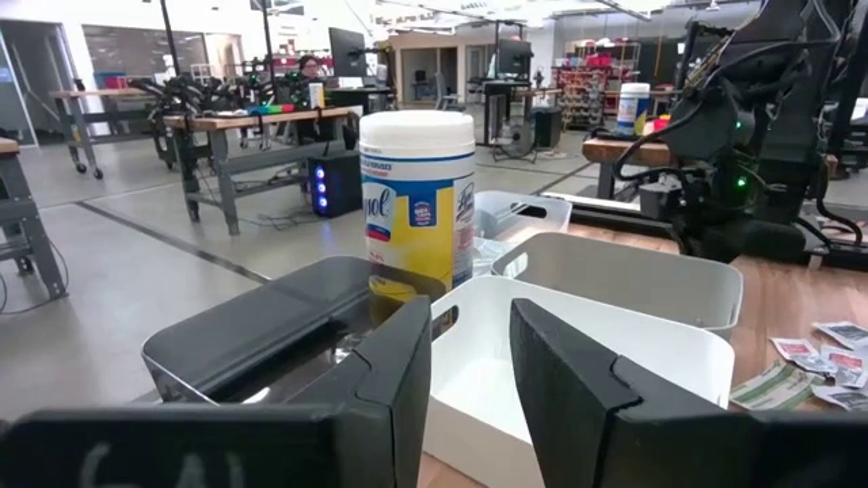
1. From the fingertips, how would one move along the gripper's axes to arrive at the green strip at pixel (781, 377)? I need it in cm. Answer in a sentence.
Head 28.4 cm to the right, 17.5 cm down and 21.6 cm forward.
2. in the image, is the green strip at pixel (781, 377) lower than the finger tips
Yes.
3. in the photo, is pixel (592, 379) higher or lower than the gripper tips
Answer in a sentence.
Pixel (592, 379) is lower in the photo.
